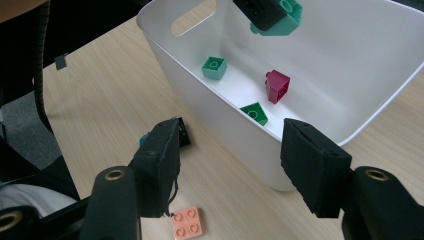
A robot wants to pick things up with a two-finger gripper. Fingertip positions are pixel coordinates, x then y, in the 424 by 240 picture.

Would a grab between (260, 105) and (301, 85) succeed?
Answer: No

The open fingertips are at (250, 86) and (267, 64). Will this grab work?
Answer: No

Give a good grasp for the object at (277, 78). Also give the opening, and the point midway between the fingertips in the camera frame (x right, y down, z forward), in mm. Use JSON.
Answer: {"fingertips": [[262, 77], [286, 100]], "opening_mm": 56, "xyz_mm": [96, -48, 334]}

